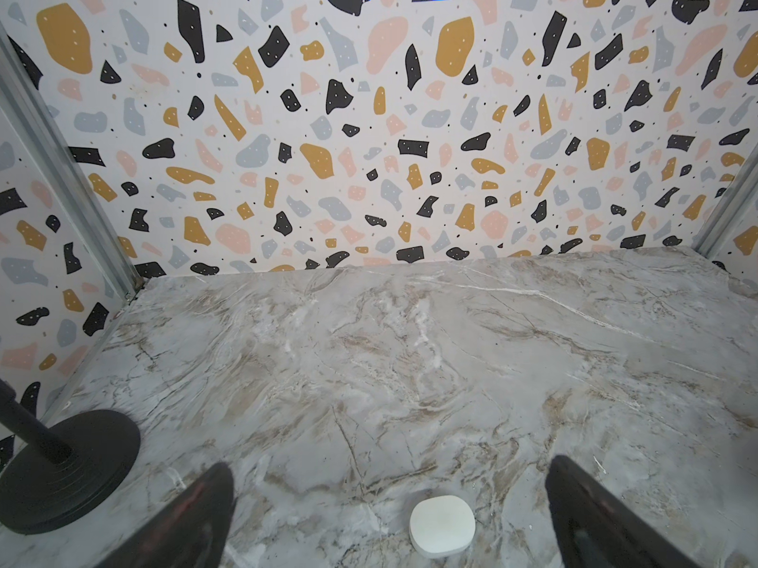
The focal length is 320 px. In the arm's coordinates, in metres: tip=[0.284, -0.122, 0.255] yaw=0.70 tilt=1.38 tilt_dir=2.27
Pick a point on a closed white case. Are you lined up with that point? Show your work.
Closed white case: pixel (442, 525)
Where the gripper would land if lowered vertically: below the image
Error right in the image ≈ 0.055 m
Error up in the image ≈ 0.062 m
Image right, in the arm's axes = (cos(yaw), sin(yaw)) = (cos(0.70), sin(0.70)) = (0.765, 0.644)
Image up, in the arm's axes = (-sin(yaw), cos(yaw)) = (-0.644, 0.765)
Move = error right × image right + error up × image up = 0.055 × (0.765, 0.644) + 0.062 × (-0.644, 0.765) = (0.002, 0.083) m
New position = tip + move = (0.284, -0.122) + (0.002, 0.083) = (0.286, -0.039) m
Length of the move = √(0.002² + 0.083²) = 0.083 m
Lined up (within 0.02 m)? 0.083 ≥ 0.02, so no
